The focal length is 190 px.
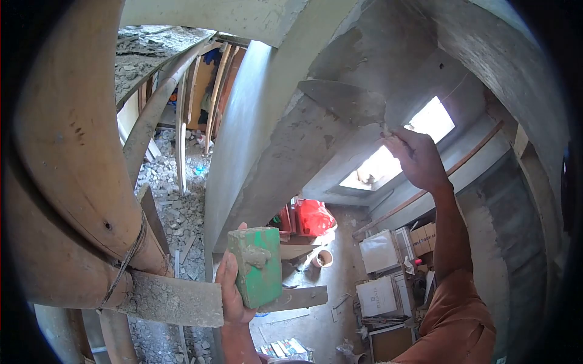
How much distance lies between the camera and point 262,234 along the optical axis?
0.272 metres

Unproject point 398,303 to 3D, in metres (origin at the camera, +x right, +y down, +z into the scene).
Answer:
(1.492, 1.578, 1.876)

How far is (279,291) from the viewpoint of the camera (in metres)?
0.279

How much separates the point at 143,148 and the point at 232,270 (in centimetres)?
30.8

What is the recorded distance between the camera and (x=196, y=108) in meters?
2.410

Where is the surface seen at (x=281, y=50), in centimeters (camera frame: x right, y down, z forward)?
(-2.1, -34.4, 37.4)

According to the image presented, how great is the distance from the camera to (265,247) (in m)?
0.269

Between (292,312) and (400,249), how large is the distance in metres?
1.858

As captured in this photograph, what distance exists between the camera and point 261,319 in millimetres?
1634

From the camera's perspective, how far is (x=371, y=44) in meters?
0.204

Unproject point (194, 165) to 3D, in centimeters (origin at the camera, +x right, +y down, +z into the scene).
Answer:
(-148.8, -35.1, 263.2)

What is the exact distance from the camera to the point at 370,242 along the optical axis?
140.50 inches

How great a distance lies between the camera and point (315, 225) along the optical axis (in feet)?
5.273

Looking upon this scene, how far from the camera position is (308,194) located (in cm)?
236.0

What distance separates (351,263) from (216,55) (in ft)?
11.101
